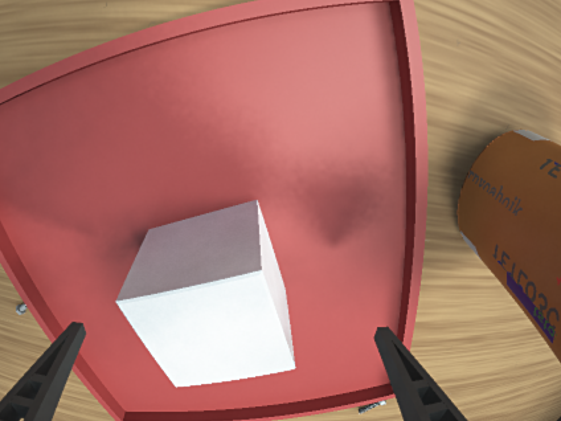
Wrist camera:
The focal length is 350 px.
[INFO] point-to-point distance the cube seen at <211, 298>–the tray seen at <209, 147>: 0.064 metres.
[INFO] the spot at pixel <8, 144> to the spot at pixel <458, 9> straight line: 0.221 metres.
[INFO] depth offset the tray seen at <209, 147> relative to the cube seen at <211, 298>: 0.031 metres.
